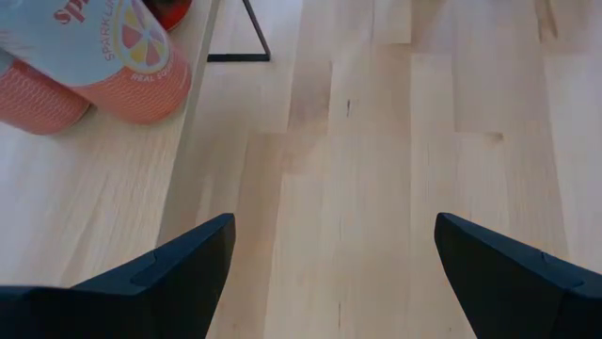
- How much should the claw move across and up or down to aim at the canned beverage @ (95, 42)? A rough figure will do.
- 11 cm to the left, then 6 cm up.
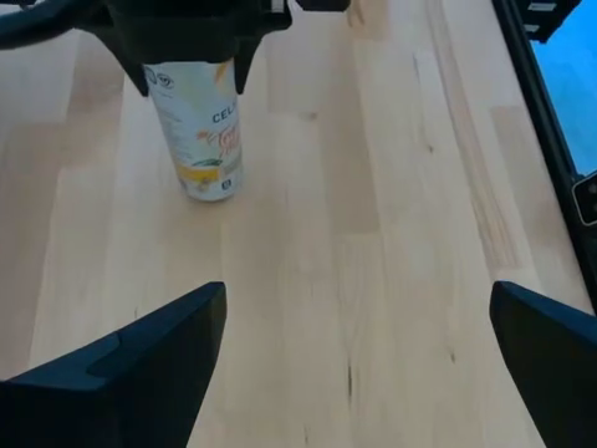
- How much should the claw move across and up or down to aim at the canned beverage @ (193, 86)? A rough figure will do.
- 9 cm to the left, then 5 cm up.
